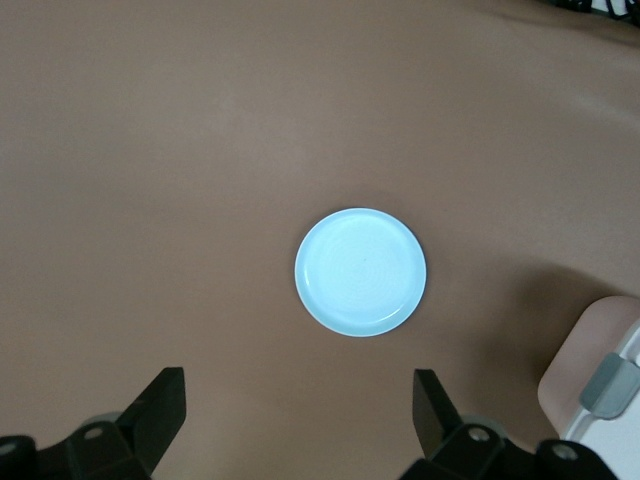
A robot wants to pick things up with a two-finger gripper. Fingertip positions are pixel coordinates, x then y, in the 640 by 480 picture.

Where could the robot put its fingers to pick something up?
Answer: [[382, 298], [401, 328]]

